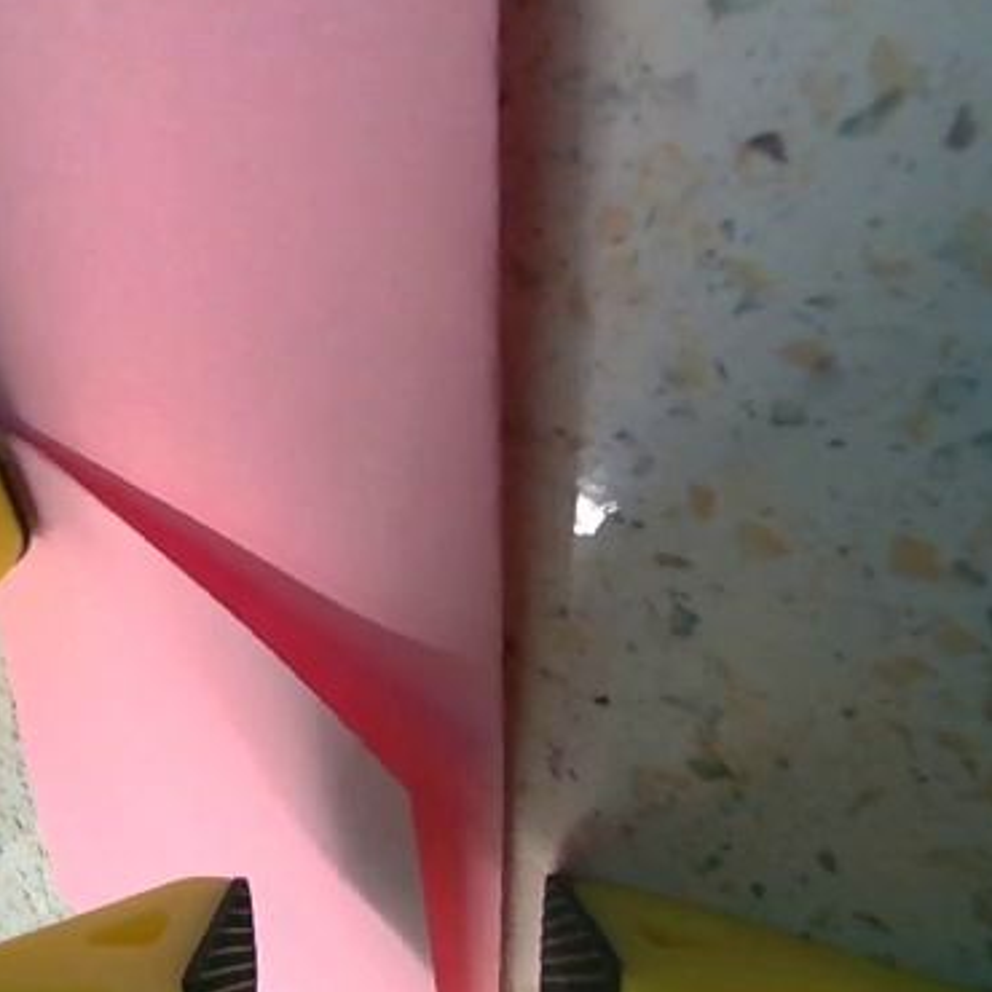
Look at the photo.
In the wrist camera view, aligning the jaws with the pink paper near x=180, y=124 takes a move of 18 mm to the left and 65 mm up.
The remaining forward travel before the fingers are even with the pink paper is 24 mm.
